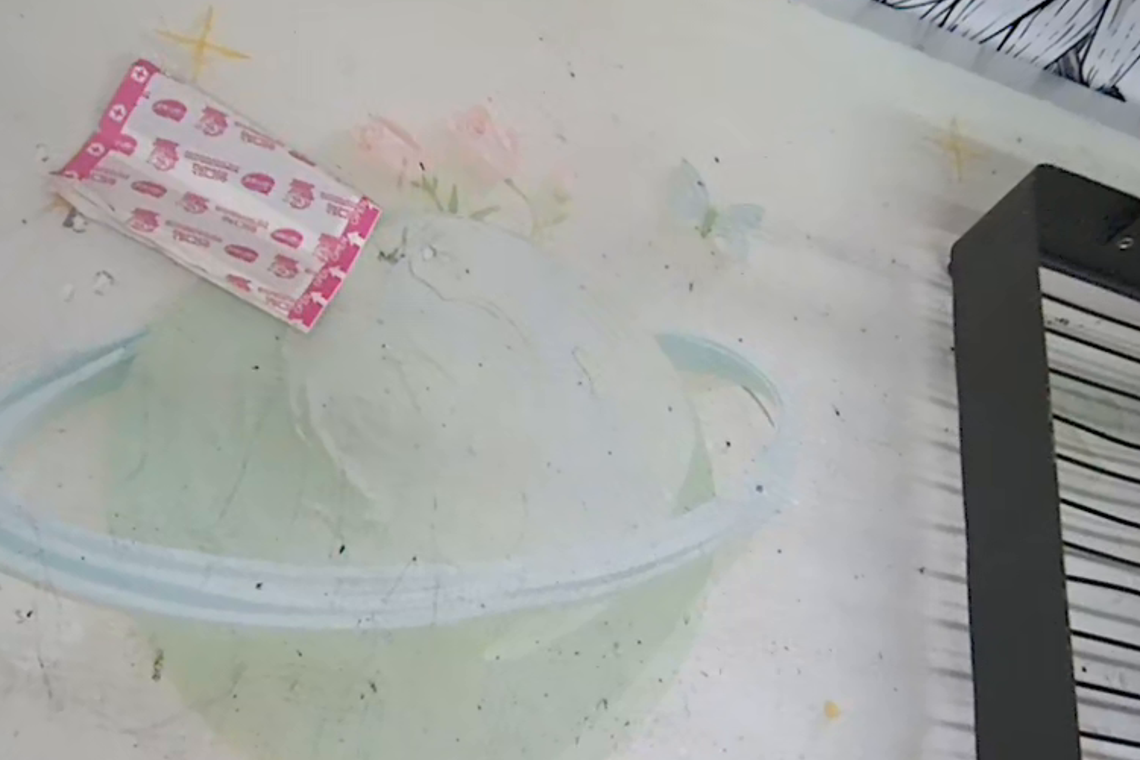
Q: If the hand sits mid-frame, which side of it, right or left, has less room to spare because of the pink-and-white packet at x=176, y=172?
A: left
Q: To fix the centring error on the pink-and-white packet at x=176, y=172, should the camera be rotated right or left?
A: left
